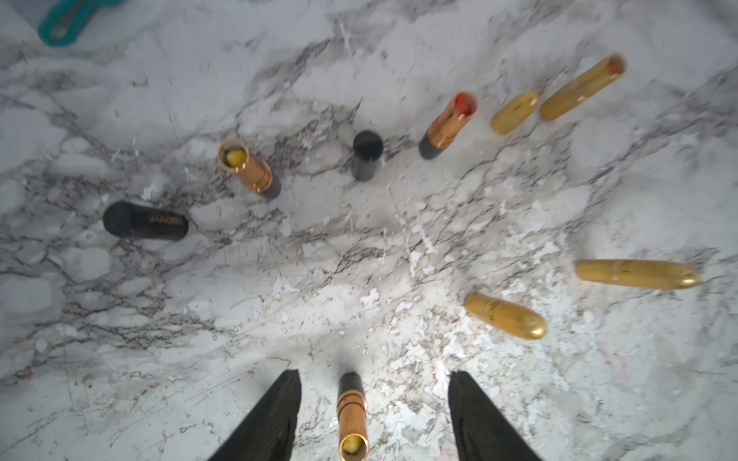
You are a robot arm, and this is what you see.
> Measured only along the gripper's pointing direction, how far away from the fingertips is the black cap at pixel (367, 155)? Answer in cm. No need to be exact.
It's 10 centimetres.
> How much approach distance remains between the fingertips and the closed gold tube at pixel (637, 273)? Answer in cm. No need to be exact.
That'd be 9 centimetres.
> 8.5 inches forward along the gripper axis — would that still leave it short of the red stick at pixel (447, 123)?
No
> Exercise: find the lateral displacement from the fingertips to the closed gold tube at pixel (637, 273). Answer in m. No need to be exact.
That's 0.18 metres right.
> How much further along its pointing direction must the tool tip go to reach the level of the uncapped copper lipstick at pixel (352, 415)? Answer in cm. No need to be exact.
Estimated 3 centimetres.
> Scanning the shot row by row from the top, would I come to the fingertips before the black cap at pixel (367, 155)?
No.
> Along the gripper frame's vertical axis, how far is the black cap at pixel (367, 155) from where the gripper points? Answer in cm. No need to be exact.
The TCP, moving up or down in the gripper's frame to center on the black cap at pixel (367, 155), needs to go 6 centimetres up.
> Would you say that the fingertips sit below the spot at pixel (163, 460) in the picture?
No.
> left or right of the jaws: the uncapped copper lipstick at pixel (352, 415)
Left, I think.
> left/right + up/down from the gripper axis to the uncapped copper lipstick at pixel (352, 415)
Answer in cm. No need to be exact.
Move the gripper 1 centimetre left and 7 centimetres down.
